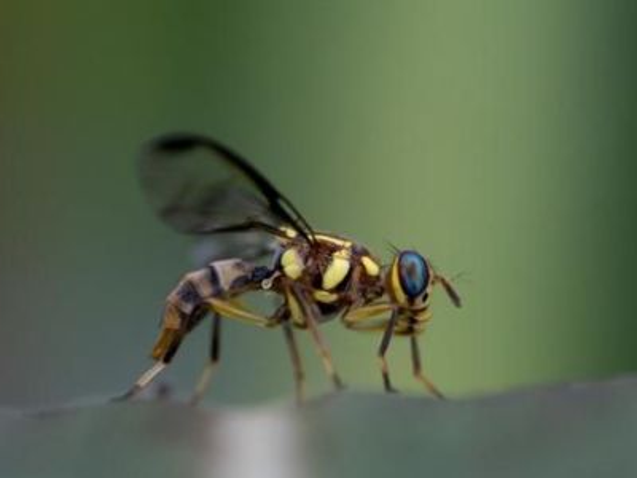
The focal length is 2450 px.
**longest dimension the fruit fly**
1.0 centimeters.

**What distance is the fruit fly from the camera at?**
7.0 centimeters.

